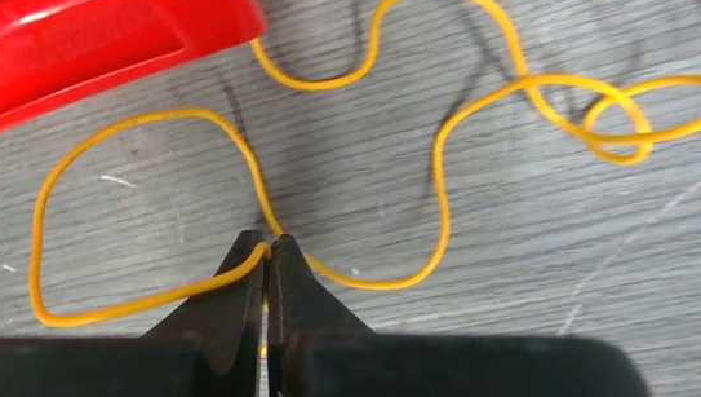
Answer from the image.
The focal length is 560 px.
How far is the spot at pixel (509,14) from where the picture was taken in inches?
5.2

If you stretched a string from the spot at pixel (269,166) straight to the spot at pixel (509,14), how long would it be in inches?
2.7

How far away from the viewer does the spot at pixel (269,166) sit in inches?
5.7

